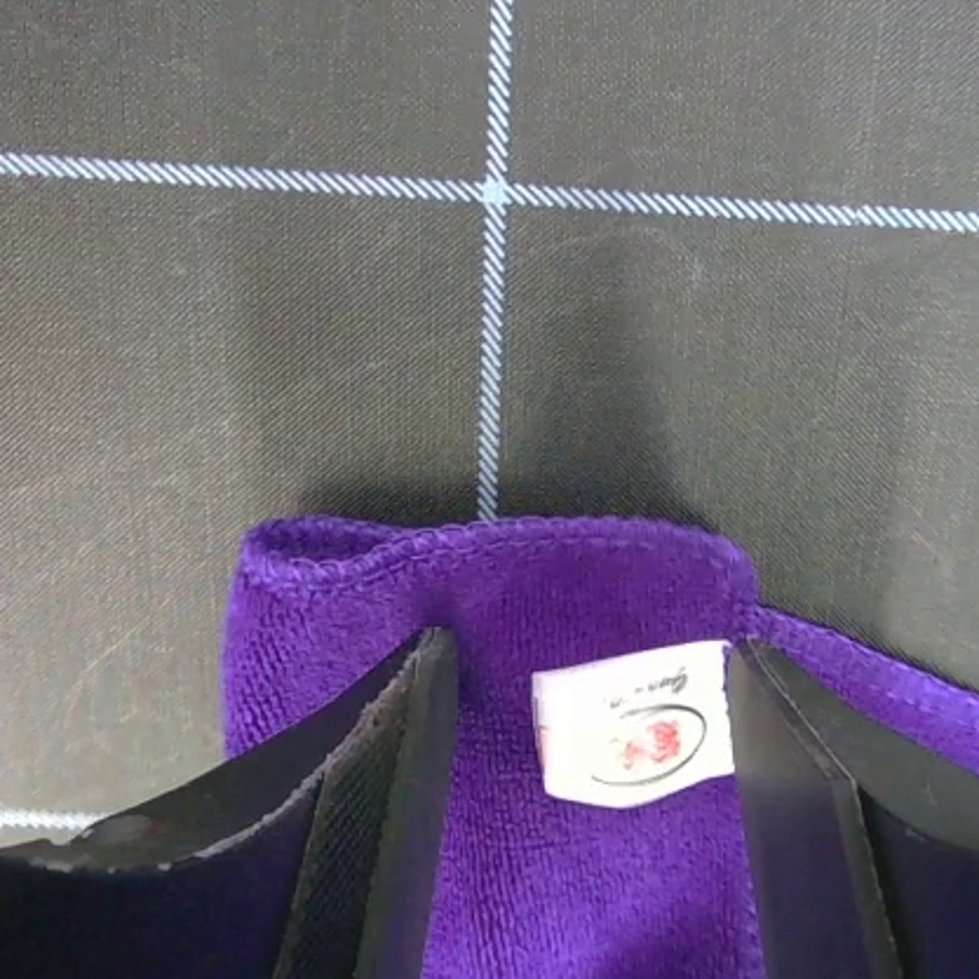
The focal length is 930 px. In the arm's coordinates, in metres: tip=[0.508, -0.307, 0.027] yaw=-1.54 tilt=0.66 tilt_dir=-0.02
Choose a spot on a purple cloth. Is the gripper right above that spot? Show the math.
Purple cloth: pixel (592, 966)
Spot straight below the gripper: (591, 654)
Gap right in the image ≈ -0.001 m
Gap up in the image ≈ -0.057 m
Image right, in the arm's axes = (cos(yaw), sin(yaw)) = (cos(-1.54), sin(-1.54)) = (0.031, -1.000)
Image up, in the arm's axes = (-sin(yaw), cos(yaw)) = (1.000, 0.031)
Move = gap right × image right + gap up × image up = -0.001 × (0.031, -1.000) + (-0.057) × (1.000, 0.031) = (-0.057, -0.001) m
New position = tip + move = (0.508, -0.307) + (-0.057, -0.001) = (0.451, -0.308) m
Distance to move = √((-0.057)² + (-0.001)²) = 0.057 m
Lined up (within 0.02 m)? 0.057 ≥ 0.02, so no
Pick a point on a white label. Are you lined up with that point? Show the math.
White label: pixel (635, 726)
Spot straight below the gripper: (591, 654)
Gap right in the image ≈ 0.007 m
Gap up in the image ≈ -0.013 m
Image right, in the arm's axes = (cos(yaw), sin(yaw)) = (cos(-1.54), sin(-1.54)) = (0.031, -1.000)
Image up, in the arm's axes = (-sin(yaw), cos(yaw)) = (1.000, 0.031)
Move = gap right × image right + gap up × image up = 0.007 × (0.031, -1.000) + (-0.013) × (1.000, 0.031) = (-0.013, -0.007) m
New position = tip + move = (0.508, -0.307) + (-0.013, -0.007) = (0.495, -0.314) m
Distance to move = √((-0.013)² + (-0.007)²) = 0.015 m
Lined up (within 0.02 m)? 0.015 < 0.02, so yes
